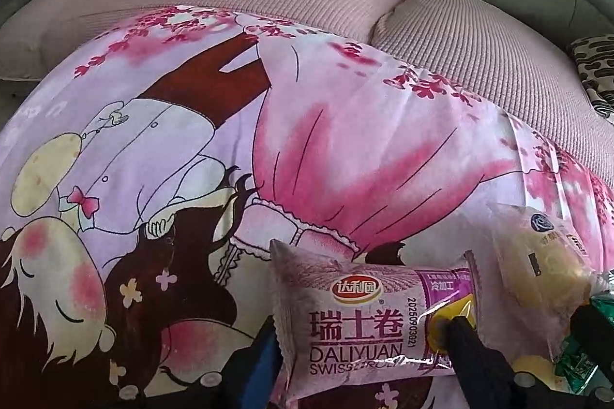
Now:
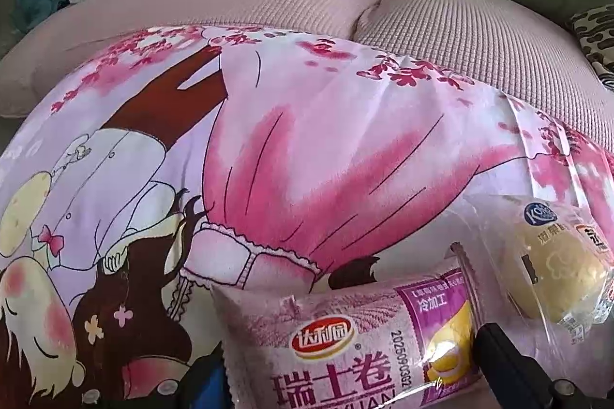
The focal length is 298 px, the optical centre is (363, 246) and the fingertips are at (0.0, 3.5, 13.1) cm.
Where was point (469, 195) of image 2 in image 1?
[475, 200]
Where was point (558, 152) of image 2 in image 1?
[549, 169]
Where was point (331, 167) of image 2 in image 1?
[365, 163]
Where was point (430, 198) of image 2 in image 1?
[444, 199]
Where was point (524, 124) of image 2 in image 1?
[522, 142]
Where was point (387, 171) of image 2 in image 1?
[411, 172]
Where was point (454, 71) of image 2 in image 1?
[463, 86]
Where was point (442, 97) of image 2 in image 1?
[456, 112]
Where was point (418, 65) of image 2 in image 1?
[435, 78]
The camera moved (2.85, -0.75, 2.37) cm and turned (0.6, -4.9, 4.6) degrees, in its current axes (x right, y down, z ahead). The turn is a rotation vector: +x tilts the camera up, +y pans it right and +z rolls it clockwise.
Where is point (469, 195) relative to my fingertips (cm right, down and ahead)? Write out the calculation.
Match in image 1: (475, 200)
Lens distortion: small
Without the rotation = (475, 200) rotated by (-0.6, 4.9, -4.6) degrees = (501, 191)
Parallax in x = 501 − 469 = 32 px
Pixels from centre = 501 − 363 = 138 px
Depth = (focal length × move right − pixels from centre × move ahead) / parallax = (298 × 2.85 − 138 × 2.37) / 32 = (849.3 − 327.06) / 32 = 522.24 / 32 = 16.3 cm
Right of the camera ≈ 6.1 cm
Down from the camera ≈ -3.0 cm
Offset = (right, down, depth) − fingertips = (6.1, -3.0, 16.3) − (0.0, 3.5, 13.1) = (6.1, -6.5, 3.2) cm
Is that point where the fingertips would close? no
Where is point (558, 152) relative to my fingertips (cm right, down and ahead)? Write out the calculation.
Match in image 1: (549, 169)
Lens distortion: too large to triangulate
Estimated depth ≈ 19.9 cm
Right of the camera ≈ 16.2 cm
Down from the camera ≈ -7.8 cm
Offset = (right, down, depth) − fingertips = (16.2, -7.8, 19.9) − (0.0, 3.5, 13.1) = (16.2, -11.3, 6.8) cm
Is that point where the fingertips would close? no
